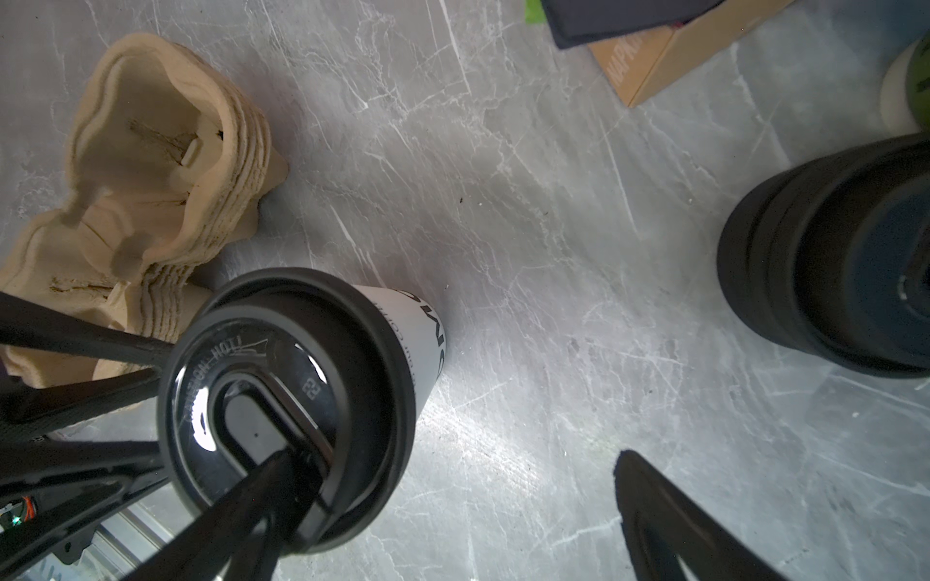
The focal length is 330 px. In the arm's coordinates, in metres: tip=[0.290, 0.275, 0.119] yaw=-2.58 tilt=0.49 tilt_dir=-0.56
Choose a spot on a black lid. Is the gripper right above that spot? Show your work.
Black lid: at (288, 372)
Going straight down, the gripper lands at: (491, 362)
Offset right in the image ~ -0.045 m
Offset up in the image ~ 0.026 m (measured parallel to the ground, though from here the point appears below the landing spot)
Image right, in the arm's axes = (cos(yaw), sin(yaw)) = (cos(-2.58), sin(-2.58)) = (-0.846, -0.533)
Image up, in the arm's axes = (-sin(yaw), cos(yaw)) = (0.533, -0.846)
Move = offset right * image right + offset up * image up = -0.045 * (-0.846, -0.533) + 0.026 * (0.533, -0.846) = (0.052, 0.002) m
Target = tip + move = (0.290, 0.275) + (0.052, 0.002) = (0.342, 0.277) m
Distance to move = sqrt(0.052**2 + 0.002**2) = 0.052 m
Lined up (within 0.02 m)? 0.052 >= 0.02, so no
